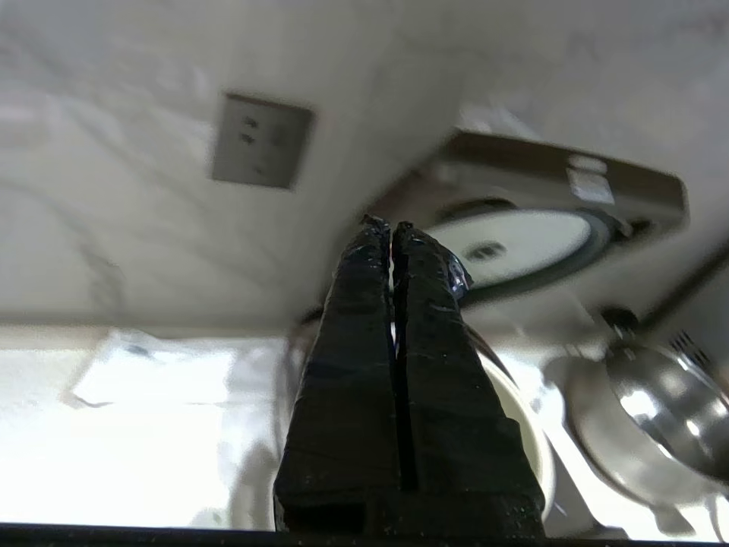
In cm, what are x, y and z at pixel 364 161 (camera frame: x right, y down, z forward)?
(-0.1, -12.0, 54.2)

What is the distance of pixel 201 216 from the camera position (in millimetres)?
531

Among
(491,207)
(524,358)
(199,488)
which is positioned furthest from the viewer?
(524,358)

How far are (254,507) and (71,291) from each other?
316mm

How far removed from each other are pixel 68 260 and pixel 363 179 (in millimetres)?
331

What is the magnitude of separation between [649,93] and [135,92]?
554mm

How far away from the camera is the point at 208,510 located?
504 millimetres

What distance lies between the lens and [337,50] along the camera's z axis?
17.76 inches

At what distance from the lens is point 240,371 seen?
2.038ft

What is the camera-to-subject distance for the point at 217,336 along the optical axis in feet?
2.108

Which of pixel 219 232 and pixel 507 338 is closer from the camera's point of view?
pixel 219 232

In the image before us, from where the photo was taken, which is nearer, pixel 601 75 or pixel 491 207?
pixel 491 207

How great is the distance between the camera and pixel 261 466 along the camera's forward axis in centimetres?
55.7

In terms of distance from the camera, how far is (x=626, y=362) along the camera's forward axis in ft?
2.741

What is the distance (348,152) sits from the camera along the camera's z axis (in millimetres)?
529

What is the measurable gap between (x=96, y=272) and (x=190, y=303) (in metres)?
0.116

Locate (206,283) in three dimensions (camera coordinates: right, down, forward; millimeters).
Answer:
(-194, 13, 600)

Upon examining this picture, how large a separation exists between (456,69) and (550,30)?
0.099 meters

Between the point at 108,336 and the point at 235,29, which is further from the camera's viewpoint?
the point at 108,336

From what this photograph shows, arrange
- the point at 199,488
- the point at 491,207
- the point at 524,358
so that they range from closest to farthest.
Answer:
the point at 491,207 < the point at 199,488 < the point at 524,358

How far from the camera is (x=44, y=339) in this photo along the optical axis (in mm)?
562

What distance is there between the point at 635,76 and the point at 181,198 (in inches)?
20.16

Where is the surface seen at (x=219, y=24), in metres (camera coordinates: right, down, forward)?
(-0.120, -0.205, 0.407)
